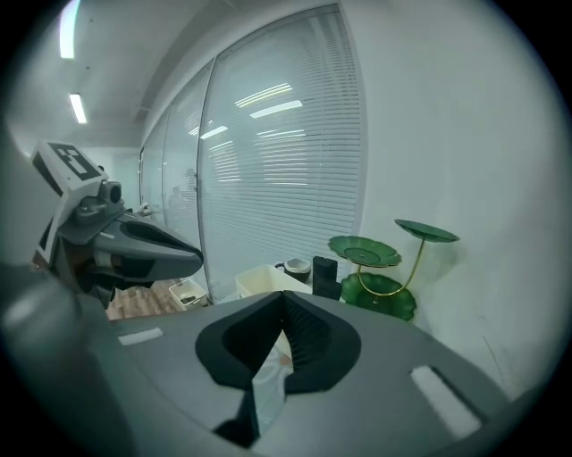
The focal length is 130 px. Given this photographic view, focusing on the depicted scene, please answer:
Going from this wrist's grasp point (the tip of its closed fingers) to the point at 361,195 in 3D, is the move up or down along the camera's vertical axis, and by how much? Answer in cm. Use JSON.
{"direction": "up", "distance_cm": 16.3}

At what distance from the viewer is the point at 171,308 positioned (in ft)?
3.149

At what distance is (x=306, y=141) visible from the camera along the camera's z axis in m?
0.510

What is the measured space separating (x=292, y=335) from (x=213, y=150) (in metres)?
1.054

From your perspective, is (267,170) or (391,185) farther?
(267,170)

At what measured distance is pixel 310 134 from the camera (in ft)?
1.619

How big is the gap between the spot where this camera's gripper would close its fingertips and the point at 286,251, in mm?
561

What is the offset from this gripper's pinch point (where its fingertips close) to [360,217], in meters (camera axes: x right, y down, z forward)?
(0.278, -0.085, 0.341)

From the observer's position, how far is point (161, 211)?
158.6 cm

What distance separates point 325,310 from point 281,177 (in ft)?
1.952

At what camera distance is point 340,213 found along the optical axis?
50.6cm

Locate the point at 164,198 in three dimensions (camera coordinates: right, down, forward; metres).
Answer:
(-1.595, -0.365, 1.416)

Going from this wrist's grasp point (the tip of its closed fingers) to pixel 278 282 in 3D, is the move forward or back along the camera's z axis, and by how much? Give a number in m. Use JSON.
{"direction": "forward", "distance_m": 0.283}

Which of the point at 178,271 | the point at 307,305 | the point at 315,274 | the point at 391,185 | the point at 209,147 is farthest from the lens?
the point at 209,147

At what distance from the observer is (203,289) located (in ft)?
3.919

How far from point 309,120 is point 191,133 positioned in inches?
42.38

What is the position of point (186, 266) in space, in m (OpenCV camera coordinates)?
(-0.095, 0.039, 0.110)

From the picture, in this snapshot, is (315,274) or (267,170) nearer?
(315,274)

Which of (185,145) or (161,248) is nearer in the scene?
(161,248)

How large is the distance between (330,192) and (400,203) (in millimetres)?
260

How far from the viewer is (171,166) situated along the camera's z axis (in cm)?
119.1

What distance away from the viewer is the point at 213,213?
35.40 inches

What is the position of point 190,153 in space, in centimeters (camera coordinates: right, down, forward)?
(-80.9, -62.0, 93.4)

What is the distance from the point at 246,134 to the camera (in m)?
0.641

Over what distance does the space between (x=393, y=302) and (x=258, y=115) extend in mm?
985

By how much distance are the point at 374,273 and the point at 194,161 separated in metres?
1.378

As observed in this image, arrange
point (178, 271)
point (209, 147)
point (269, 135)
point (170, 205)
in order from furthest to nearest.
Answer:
point (170, 205) → point (209, 147) → point (269, 135) → point (178, 271)
